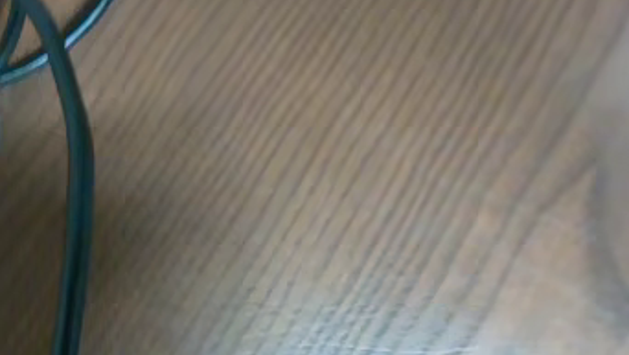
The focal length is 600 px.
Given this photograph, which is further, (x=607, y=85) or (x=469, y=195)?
(x=607, y=85)

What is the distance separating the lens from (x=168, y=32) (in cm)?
19.6

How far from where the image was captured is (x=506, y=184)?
223 mm

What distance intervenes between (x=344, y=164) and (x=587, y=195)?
0.314 feet

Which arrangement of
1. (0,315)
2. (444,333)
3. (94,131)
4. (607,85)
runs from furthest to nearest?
1. (607,85)
2. (444,333)
3. (94,131)
4. (0,315)

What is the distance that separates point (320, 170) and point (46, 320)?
0.10 meters

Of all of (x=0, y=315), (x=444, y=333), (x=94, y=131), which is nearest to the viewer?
(x=0, y=315)

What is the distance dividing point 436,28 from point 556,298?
106mm

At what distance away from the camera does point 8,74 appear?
0.17 metres

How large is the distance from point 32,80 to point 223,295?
8.9cm

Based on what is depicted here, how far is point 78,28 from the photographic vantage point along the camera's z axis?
18.5 cm

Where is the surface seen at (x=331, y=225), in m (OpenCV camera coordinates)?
(0.005, 0.016, 0.199)

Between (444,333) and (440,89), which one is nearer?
(444,333)

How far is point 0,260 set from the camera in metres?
0.16

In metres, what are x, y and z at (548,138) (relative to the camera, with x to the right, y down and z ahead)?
(0.086, -0.014, 0.234)

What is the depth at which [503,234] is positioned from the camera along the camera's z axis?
21.8cm

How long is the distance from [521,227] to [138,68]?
0.471ft

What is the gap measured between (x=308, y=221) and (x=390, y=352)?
0.166 ft

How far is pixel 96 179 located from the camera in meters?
0.18

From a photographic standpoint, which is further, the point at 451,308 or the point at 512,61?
the point at 512,61

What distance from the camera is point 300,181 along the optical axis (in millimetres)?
199

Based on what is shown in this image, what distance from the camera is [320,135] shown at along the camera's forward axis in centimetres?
20.5

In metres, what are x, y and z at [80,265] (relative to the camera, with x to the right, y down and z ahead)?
(-0.070, 0.026, 0.170)
